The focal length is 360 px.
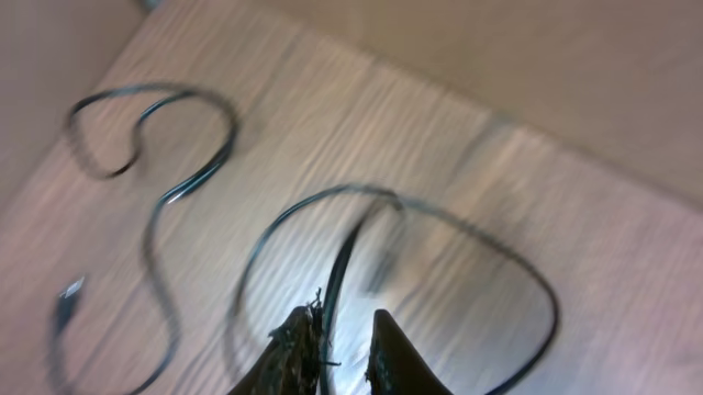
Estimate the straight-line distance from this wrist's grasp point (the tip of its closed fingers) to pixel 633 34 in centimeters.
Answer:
21.5

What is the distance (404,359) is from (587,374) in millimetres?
306

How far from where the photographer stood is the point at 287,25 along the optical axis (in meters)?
0.37

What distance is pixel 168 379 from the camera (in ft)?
1.02

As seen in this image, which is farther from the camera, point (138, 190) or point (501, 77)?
point (138, 190)

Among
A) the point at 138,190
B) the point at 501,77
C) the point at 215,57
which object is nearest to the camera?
the point at 501,77

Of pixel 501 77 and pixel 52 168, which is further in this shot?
pixel 52 168

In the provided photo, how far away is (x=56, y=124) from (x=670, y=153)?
546mm

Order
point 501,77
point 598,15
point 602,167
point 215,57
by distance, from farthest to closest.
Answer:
point 215,57 → point 602,167 → point 501,77 → point 598,15

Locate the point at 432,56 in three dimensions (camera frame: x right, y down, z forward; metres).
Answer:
(0.071, -0.118, 0.301)

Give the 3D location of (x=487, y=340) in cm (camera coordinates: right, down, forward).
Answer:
(11.6, 12.1, 29.5)

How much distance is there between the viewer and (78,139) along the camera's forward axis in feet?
1.21

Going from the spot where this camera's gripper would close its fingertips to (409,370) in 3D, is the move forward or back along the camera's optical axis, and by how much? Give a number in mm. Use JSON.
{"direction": "back", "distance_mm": 34}

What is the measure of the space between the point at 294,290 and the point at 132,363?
161 mm

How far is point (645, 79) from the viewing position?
8.23 inches

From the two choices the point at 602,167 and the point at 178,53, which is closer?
the point at 602,167

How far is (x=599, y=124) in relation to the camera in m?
0.27

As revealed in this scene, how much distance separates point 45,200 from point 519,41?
1.483 feet

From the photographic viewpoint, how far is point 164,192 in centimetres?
34.8

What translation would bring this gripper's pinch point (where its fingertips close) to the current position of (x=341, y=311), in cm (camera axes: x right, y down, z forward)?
(-0.6, 6.6, 21.5)

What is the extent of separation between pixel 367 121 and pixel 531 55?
15.0 cm

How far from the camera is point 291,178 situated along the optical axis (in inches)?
13.35

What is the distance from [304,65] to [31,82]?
253mm

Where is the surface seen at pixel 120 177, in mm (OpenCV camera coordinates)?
(-230, -19, 356)

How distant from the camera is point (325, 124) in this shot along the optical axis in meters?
0.35

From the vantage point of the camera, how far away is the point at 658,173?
28.2 cm

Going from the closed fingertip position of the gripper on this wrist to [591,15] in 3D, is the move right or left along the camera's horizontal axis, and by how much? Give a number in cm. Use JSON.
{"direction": "right", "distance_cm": 13.2}
